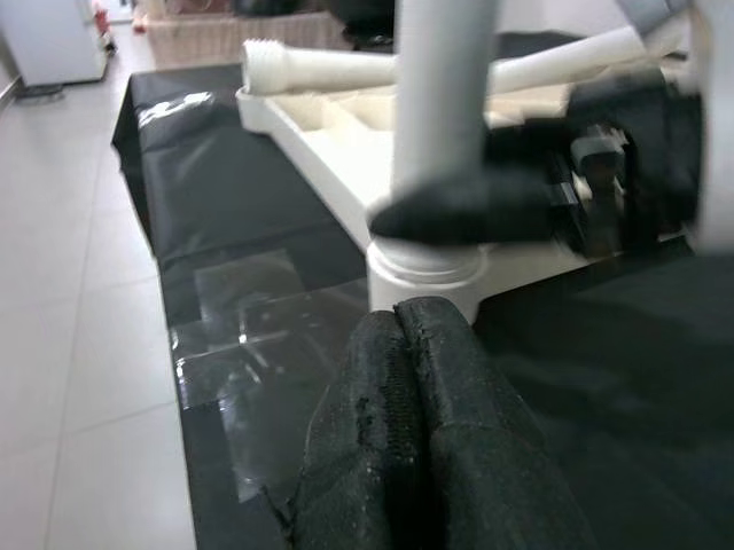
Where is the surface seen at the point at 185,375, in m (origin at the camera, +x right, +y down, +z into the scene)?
(-0.084, 0.043, 0.207)

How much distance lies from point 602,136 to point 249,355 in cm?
16.6

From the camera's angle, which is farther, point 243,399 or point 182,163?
point 182,163

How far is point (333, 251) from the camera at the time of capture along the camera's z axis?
28.7 cm

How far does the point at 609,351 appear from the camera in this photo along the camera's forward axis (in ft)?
0.708

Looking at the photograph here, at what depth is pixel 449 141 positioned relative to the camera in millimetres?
160

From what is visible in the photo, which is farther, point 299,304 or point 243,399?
point 299,304

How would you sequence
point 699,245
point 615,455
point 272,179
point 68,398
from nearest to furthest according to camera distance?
point 699,245, point 615,455, point 272,179, point 68,398

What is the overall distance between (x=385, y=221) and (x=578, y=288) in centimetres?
13.7

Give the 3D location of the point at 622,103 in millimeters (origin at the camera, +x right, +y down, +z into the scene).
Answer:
(75, -54, 140)

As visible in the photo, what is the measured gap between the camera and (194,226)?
309 mm

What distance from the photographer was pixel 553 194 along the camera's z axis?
143mm

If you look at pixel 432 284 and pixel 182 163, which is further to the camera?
pixel 182 163

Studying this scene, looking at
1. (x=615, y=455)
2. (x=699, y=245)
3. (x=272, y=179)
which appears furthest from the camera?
(x=272, y=179)

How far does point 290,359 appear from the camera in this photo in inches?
8.34

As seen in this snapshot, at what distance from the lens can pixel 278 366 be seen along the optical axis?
20.9cm

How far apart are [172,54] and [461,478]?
136.9 centimetres

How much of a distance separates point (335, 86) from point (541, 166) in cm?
32.5

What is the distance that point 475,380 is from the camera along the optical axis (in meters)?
0.067

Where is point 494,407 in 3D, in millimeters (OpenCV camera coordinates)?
(16, 17, 63)

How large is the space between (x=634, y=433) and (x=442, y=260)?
100 mm

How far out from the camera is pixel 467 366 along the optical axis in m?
0.069

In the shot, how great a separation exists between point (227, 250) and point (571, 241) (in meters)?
0.206
